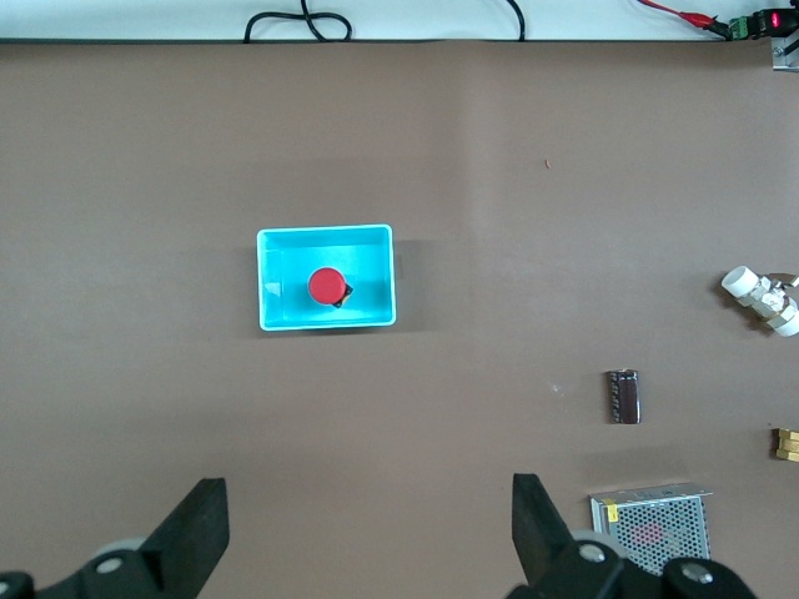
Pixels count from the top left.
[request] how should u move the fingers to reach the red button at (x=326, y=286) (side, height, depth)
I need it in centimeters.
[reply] Approximately 7.1 cm to the left, 5.1 cm up and 35.1 cm forward.
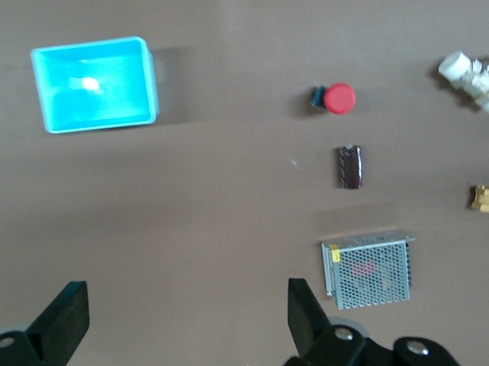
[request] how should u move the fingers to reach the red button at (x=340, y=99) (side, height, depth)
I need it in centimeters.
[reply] Approximately 17.1 cm to the right, 11.4 cm up and 27.1 cm forward.
